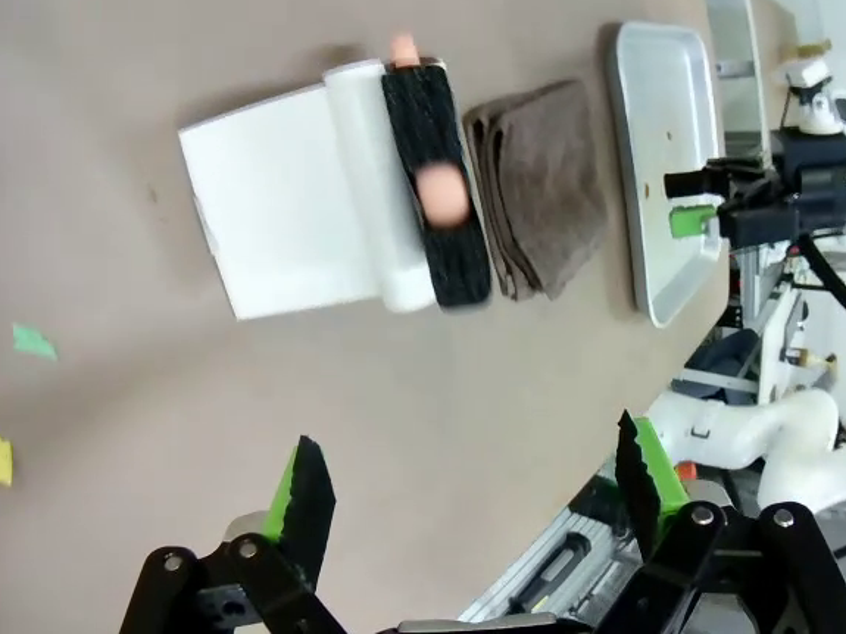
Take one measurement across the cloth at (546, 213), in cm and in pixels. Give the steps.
True size: about 16.9 cm
Edges: (521, 94), (562, 289)
Apparent size = sqrt((562 - 521)^2 + (289 - 94)^2) = 199 px
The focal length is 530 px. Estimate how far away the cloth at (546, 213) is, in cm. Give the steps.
Depth = focal length * true size / apparent size = 530 * 16.9 / 199 = 45.0 cm
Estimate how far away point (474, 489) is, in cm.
43.6
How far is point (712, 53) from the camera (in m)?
0.784
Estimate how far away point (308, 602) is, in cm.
7.9
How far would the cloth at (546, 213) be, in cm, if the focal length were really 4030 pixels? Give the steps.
Depth = focal length * true size / apparent size = 4030 * 16.9 / 199 = 342.2 cm
